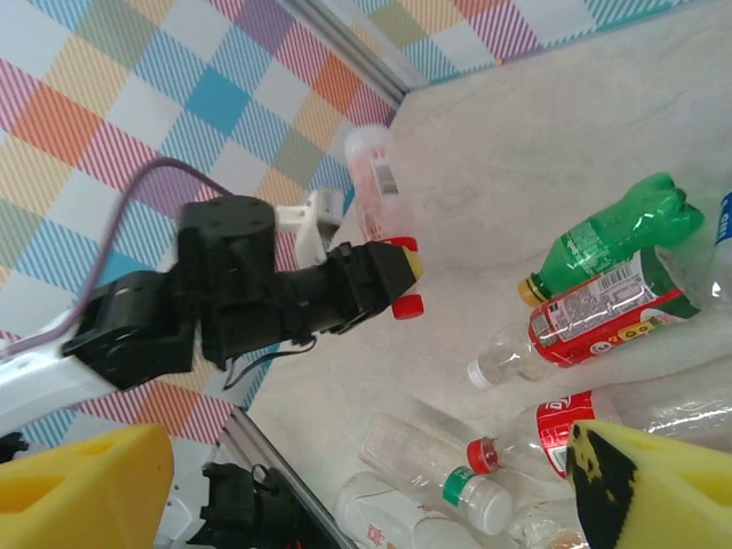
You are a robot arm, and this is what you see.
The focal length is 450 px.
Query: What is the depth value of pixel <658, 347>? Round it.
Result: About 37 cm.
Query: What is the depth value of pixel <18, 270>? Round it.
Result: About 65 cm.
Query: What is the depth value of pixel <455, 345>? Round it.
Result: About 53 cm.
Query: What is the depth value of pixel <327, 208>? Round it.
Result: About 41 cm.
